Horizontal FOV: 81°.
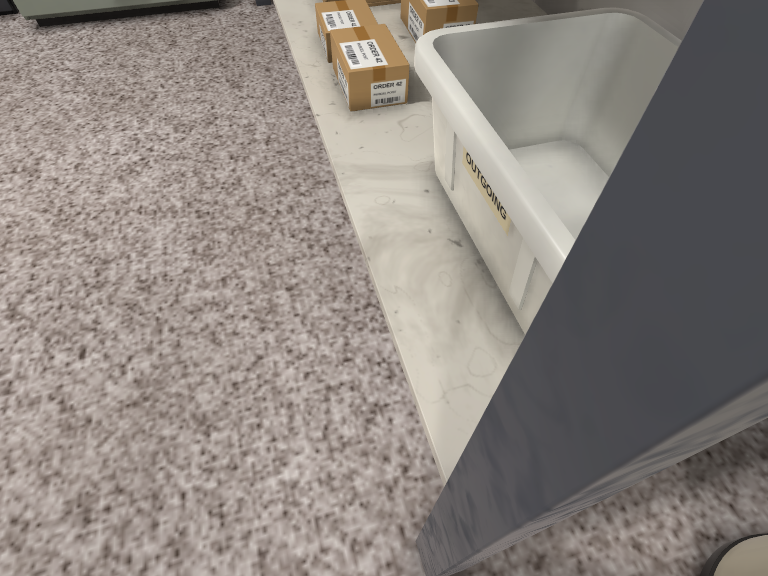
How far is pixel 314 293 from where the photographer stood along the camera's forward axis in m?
0.82

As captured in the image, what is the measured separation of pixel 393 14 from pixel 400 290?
0.81 metres

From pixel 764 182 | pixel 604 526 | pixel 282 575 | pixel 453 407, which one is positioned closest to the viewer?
pixel 764 182

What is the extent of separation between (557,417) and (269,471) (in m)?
0.58

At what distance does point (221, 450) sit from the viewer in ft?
2.14

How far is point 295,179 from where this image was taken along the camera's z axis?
1.01m

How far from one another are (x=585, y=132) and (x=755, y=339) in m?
0.76

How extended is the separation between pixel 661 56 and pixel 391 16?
26.39 inches

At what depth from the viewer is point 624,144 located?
0.66m

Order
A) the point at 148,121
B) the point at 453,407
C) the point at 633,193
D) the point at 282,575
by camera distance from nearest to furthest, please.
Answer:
the point at 633,193 → the point at 453,407 → the point at 282,575 → the point at 148,121

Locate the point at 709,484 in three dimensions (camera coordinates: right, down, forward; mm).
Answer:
(463, 279, 634)

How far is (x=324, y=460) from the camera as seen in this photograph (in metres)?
0.65

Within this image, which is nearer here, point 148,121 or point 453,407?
point 453,407

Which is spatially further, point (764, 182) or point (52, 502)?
point (52, 502)

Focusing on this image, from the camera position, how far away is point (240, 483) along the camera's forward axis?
0.63m

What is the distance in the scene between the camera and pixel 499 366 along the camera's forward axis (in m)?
0.52

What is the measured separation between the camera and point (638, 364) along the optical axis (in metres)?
0.10

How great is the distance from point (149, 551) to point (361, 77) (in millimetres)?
777

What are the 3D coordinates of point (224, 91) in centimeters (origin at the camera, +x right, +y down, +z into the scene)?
(-43.4, -53.5, 121.4)

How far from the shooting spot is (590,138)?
725mm

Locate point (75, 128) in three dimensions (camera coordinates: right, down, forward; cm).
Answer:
(-76.6, -39.6, 110.7)

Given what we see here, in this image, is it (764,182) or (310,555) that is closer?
(764,182)

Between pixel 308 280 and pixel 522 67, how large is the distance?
0.50 m
